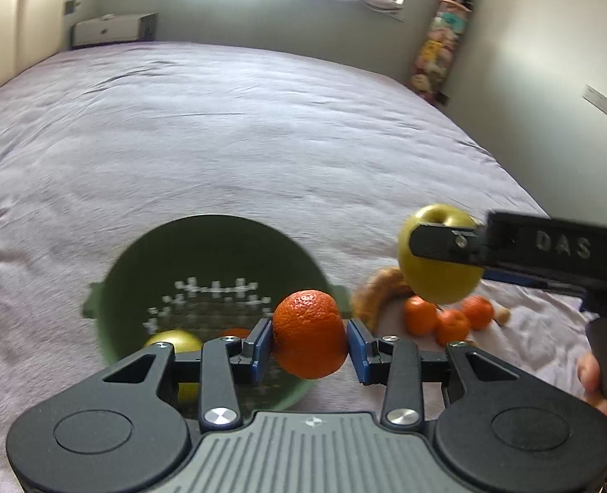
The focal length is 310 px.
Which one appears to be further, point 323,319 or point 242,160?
point 242,160

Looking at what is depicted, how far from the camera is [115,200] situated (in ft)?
1.288

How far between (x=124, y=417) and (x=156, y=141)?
23.17 inches

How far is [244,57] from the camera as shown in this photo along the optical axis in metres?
1.165

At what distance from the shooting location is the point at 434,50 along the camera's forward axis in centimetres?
198.0

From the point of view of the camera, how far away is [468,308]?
376 millimetres

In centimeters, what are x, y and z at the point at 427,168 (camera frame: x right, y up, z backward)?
(30.5, 19.4, -71.1)

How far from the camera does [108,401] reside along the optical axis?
0.194ft

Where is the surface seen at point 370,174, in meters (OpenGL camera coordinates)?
(0.134, 0.144, -0.601)

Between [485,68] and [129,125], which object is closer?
[129,125]

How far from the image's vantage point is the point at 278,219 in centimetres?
44.3

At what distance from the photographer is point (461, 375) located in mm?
74

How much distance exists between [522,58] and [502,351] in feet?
6.975

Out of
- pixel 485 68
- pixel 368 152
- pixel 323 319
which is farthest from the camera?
pixel 485 68

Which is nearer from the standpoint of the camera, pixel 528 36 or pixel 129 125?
pixel 129 125

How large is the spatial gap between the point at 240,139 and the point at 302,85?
508 millimetres

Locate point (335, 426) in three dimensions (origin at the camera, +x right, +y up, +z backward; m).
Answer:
(0.007, -0.039, -0.060)

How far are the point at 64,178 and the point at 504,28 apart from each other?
8.530 ft

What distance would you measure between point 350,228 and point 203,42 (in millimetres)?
2115

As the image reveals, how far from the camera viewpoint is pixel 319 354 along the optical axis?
0.132 metres

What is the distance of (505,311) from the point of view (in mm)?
390

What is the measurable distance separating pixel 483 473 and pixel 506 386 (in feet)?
0.106

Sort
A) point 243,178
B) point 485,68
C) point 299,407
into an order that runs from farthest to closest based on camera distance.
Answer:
point 485,68 > point 243,178 > point 299,407
